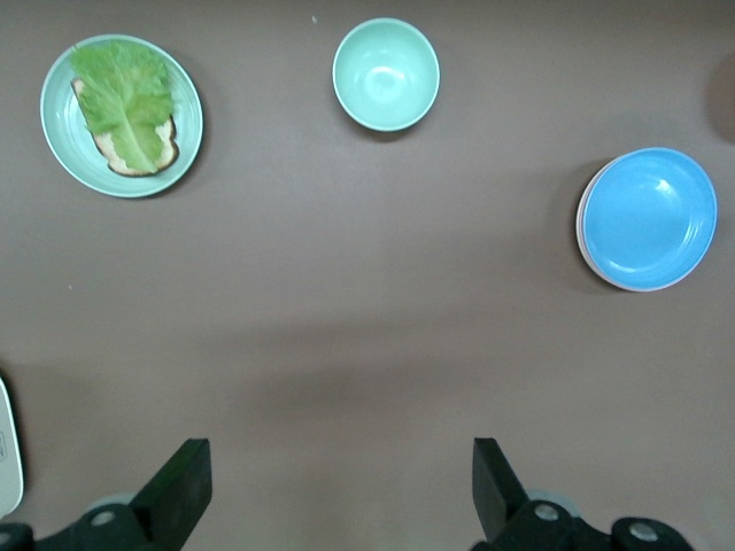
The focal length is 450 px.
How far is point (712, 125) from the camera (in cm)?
64.2
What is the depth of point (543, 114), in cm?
62.5
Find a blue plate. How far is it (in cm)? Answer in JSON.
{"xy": [647, 217], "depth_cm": 64.4}
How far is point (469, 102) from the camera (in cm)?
61.6
